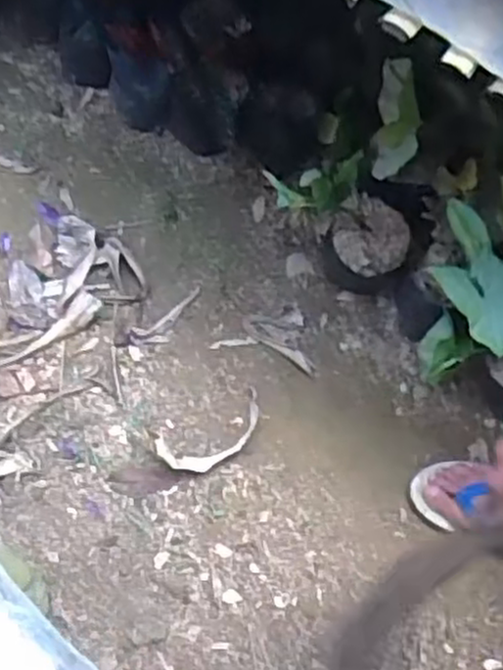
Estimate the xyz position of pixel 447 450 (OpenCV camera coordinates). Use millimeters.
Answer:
(276, 166, 1090)

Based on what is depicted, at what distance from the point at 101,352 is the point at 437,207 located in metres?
0.51

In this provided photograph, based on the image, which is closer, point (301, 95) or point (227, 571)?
point (227, 571)

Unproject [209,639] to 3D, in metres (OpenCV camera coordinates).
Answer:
(-0.053, 0.397, 0.945)

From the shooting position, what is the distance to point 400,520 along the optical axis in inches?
40.95

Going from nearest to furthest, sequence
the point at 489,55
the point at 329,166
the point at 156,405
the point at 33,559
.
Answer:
the point at 489,55
the point at 33,559
the point at 156,405
the point at 329,166

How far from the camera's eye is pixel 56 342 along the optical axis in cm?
110.7

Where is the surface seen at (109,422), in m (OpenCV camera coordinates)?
(-0.203, 0.124, 1.059)

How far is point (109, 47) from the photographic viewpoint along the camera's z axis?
1.18m

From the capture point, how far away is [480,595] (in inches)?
39.61

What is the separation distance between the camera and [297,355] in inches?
44.69

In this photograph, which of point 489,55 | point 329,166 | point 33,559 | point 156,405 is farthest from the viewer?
point 329,166

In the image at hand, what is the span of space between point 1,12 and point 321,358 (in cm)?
76.8

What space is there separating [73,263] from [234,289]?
0.25 metres

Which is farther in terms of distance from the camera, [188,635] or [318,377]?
[318,377]

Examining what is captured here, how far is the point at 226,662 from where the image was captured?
93.6cm

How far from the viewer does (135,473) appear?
3.369ft

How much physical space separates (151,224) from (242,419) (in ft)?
1.14

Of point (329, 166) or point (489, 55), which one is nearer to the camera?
point (489, 55)

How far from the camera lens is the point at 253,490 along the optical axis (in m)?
1.04

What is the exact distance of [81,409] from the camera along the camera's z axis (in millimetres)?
1062

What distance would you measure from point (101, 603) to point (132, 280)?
0.48m

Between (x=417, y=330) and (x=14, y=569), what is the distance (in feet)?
2.11
